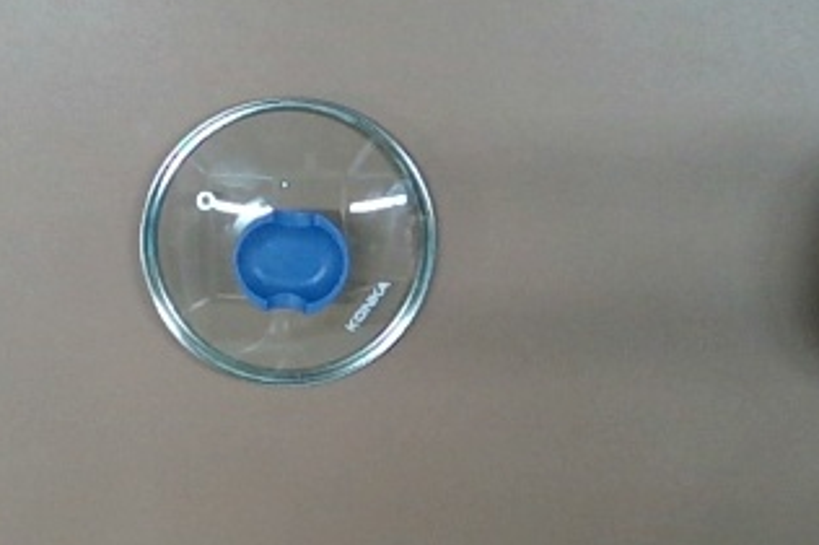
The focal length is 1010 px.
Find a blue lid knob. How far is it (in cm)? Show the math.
Pixel: (294, 253)
Endpoints: (234, 262), (348, 262)
Apparent size = 348 − 234 = 114 px
True size ≈ 6.0 cm
Depth = focal length × true size ÷ apparent size = 1010 × 6.0 ÷ 114 = 53.2 cm
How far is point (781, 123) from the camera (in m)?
0.582
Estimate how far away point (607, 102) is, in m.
0.580
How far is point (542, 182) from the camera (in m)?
0.589
